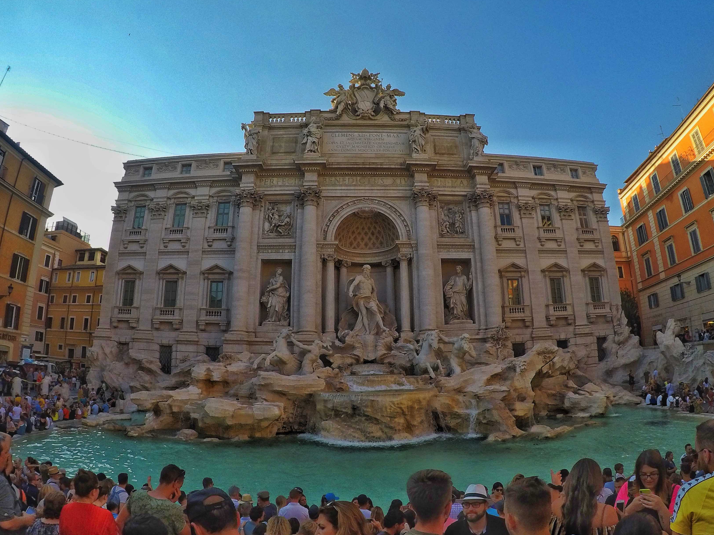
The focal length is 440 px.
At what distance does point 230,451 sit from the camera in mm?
11235

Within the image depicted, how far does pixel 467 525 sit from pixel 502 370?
13.2 m

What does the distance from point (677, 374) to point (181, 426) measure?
19971 millimetres

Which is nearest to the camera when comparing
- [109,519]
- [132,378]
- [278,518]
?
[109,519]

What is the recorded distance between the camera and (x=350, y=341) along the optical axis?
18645 millimetres

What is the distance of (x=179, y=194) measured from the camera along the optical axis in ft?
80.7

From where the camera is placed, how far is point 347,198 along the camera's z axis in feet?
75.3

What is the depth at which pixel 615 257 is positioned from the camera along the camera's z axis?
111 feet

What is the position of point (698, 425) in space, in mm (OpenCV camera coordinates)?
(1611, 746, 2013)

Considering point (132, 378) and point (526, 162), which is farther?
point (526, 162)

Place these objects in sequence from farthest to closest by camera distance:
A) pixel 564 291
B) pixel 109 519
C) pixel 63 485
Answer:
pixel 564 291 → pixel 63 485 → pixel 109 519

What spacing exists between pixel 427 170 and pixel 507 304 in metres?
8.21

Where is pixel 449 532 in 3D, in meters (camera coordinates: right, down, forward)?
(0.56, 1.62, 2.64)

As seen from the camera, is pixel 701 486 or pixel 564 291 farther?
pixel 564 291

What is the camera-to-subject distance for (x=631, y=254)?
32.3 meters

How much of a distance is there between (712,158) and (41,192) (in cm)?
3705

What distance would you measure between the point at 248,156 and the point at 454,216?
11319 mm

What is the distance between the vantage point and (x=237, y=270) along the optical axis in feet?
72.0

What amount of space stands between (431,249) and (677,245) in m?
16.3

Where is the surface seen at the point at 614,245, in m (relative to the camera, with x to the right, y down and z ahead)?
(20.95, -1.76, 35.20)

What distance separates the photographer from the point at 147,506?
9.32ft

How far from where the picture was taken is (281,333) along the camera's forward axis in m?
17.3

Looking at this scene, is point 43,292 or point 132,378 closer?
point 132,378
